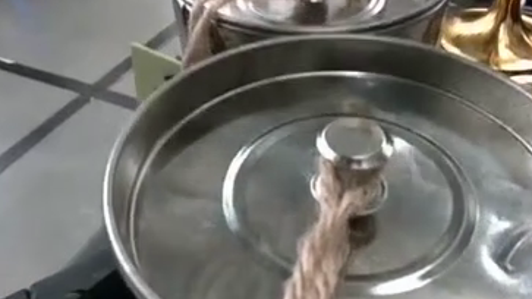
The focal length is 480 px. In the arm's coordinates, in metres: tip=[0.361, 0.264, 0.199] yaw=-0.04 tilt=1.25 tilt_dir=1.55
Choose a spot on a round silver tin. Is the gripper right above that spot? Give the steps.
Round silver tin: at (351, 227)
Where the gripper would land: (346, 262)
Error right in the picture ≈ -0.001 m
Error up in the picture ≈ -0.010 m (measured in the arm's xy plane; from this camera angle, the point appears above the landing spot)
Picture right, in the arm's axes = (cos(yaw), sin(yaw)) = (cos(-0.04), sin(-0.04)) = (0.999, -0.040)
Picture up, in the arm's axes = (-sin(yaw), cos(yaw)) = (0.040, 0.999)
Move = error right * picture right + error up * picture up = -0.001 * (0.999, -0.040) + (-0.010) * (0.040, 0.999) = (-0.001, -0.010) m
New position = tip + move = (0.361, 0.264) + (-0.001, -0.010) = (0.360, 0.254) m
Length of the move = sqrt((-0.001)^2 + (-0.010)^2) = 0.010 m
Lined up (within 0.02 m)? 0.010 < 0.02, so yes
